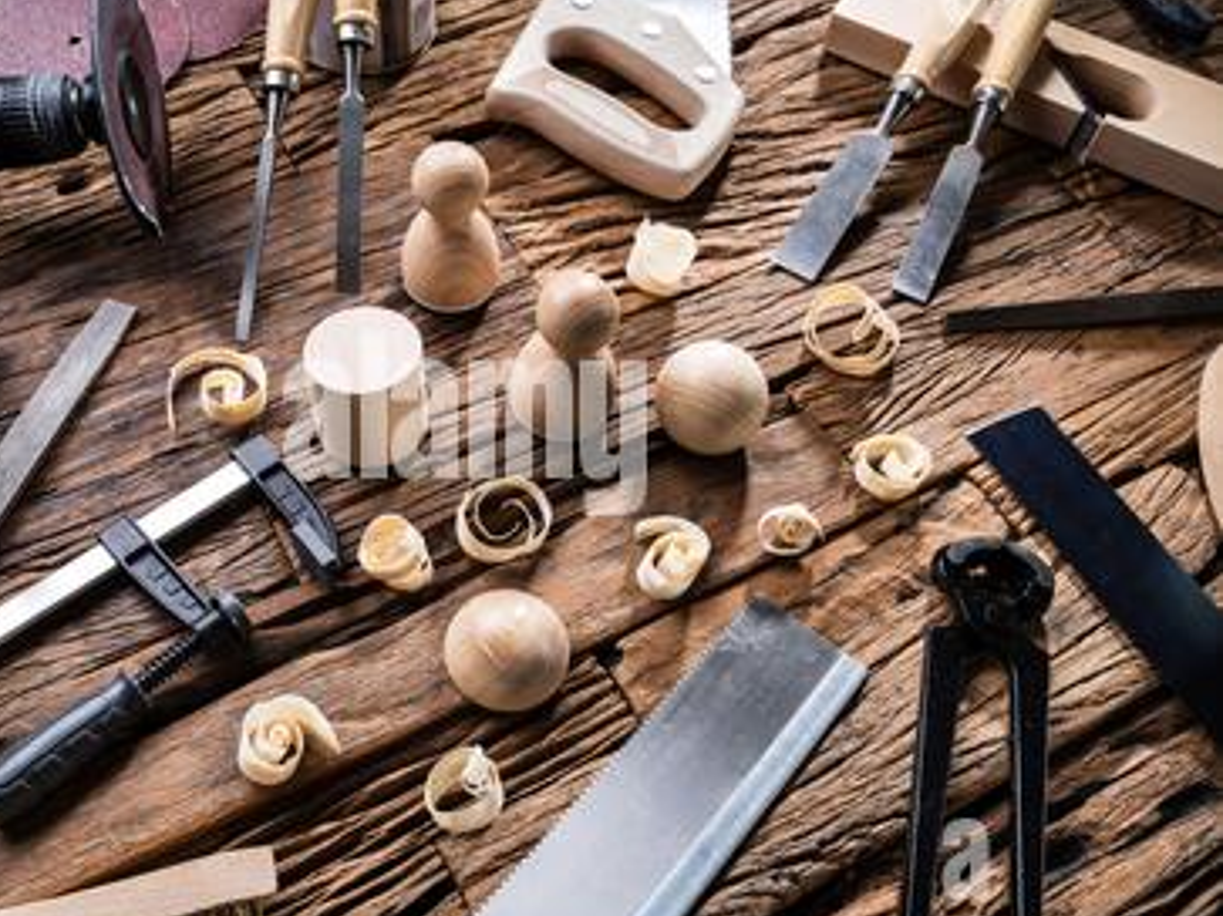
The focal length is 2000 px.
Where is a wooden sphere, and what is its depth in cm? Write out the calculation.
Location: (507, 651)
Opposite edges: (446, 638), (567, 665)
Size in the image = sqrt((567 - 446)**2 + (665 - 638)**2) = 124 px
Actual size ~ 4.9 cm
Depth = focal length * actual size / size in the image = 2000 * 4.9 / 124 = 79.0 cm
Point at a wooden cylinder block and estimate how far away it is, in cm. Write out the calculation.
Location: (368, 388)
Opposite edges: (358, 308), (375, 473)
Size in the image = sqrt((375 - 358)**2 + (473 - 308)**2) = 166 px
Actual size ~ 6.8 cm
Depth = focal length * actual size / size in the image = 2000 * 6.8 / 166 = 81.9 cm
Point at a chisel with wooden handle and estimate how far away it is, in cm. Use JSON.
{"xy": [982, 122], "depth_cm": 94.1}
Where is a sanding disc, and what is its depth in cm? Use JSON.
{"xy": [62, 28], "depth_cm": 99.4}
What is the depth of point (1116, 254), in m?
0.951
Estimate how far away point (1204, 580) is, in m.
0.846
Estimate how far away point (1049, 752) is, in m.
0.804
